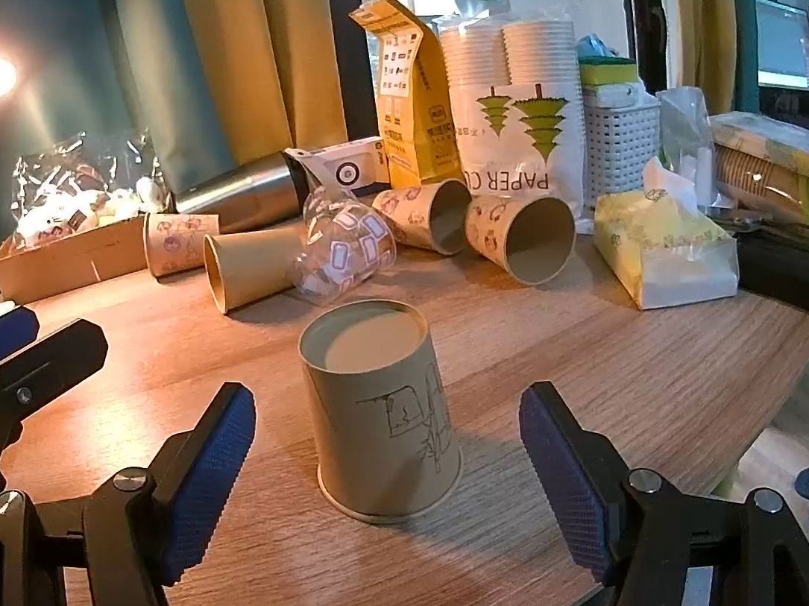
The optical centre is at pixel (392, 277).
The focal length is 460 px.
### Report the vector from the camera to the brown paper cup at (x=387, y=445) as three numbers in millimeters, with axes x forward, y right, z down.
(172, 0, 71)

